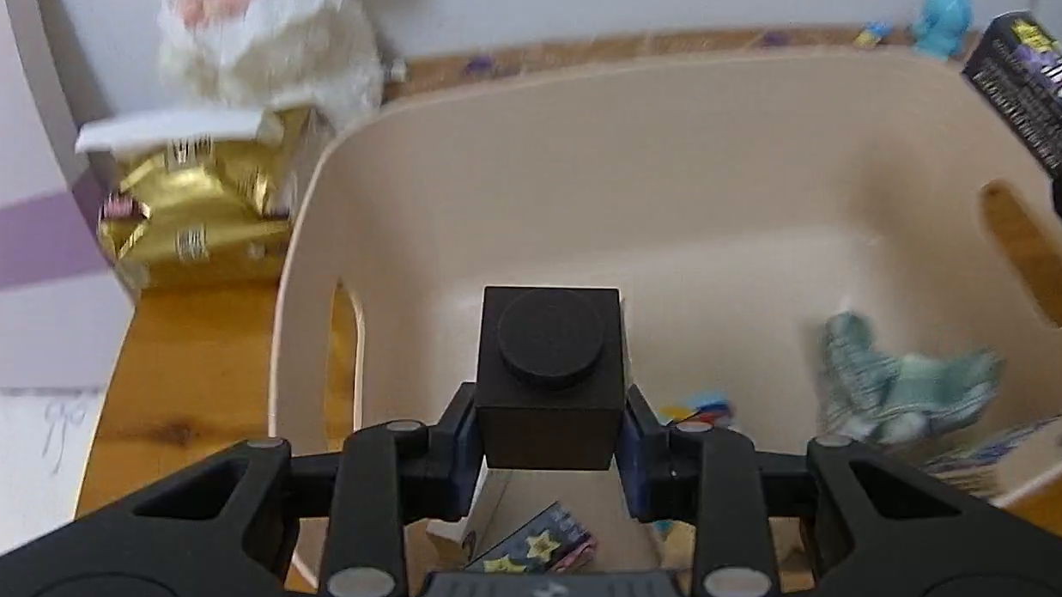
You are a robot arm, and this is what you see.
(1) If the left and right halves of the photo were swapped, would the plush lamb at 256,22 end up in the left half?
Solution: No
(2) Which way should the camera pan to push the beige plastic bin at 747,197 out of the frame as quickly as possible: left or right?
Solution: Left
